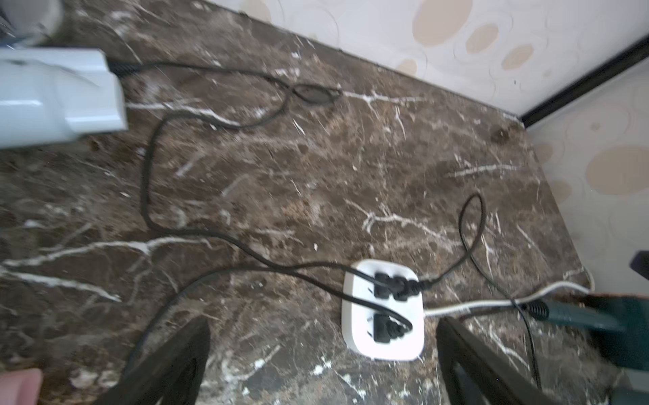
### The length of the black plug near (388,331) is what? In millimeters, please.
approx. 35 mm

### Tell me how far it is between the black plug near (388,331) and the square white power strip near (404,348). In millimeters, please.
approx. 33 mm

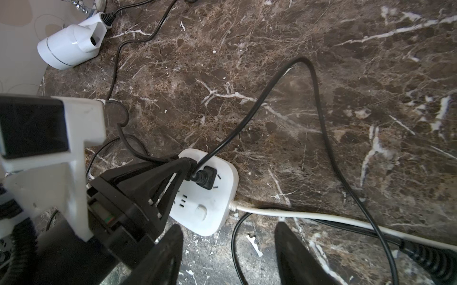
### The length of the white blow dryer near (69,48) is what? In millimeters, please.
approx. 165 mm

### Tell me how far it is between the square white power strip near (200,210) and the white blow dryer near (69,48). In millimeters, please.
approx. 457 mm

